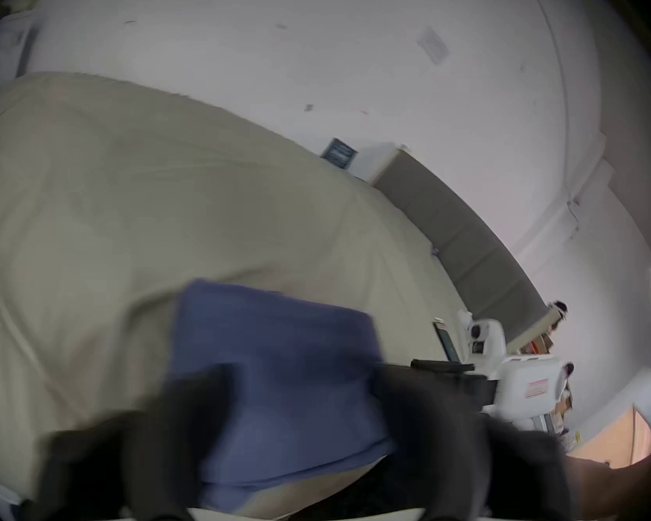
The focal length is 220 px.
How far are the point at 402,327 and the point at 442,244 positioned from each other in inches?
25.43

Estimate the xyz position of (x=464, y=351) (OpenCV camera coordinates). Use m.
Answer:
(0.428, 0.268, 0.560)

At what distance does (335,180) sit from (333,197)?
221 mm

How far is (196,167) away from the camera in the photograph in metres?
0.34

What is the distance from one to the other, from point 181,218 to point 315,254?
228 millimetres

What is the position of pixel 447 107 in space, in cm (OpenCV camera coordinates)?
(80.8, -98.7, 109.1)

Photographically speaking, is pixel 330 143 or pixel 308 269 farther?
pixel 330 143

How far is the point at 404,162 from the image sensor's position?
1.18m

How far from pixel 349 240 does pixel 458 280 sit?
60.1 centimetres

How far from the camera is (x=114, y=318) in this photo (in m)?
0.12

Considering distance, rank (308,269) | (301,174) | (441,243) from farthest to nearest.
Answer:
(441,243), (301,174), (308,269)

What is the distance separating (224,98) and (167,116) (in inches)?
18.42

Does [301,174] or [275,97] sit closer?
[301,174]

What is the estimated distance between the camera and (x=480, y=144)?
53.87 inches

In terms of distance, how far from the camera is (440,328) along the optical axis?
0.55 meters

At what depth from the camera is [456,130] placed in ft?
4.08

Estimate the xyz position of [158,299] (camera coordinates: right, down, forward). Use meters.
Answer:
(-0.154, 0.036, 0.165)

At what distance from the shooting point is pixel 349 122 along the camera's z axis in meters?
1.05

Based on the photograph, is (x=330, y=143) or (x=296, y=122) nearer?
(x=296, y=122)

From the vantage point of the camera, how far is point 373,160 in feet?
4.19

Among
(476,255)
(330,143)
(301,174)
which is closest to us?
(301,174)

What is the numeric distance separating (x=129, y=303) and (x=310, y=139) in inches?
44.93

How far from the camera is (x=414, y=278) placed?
2.147 ft
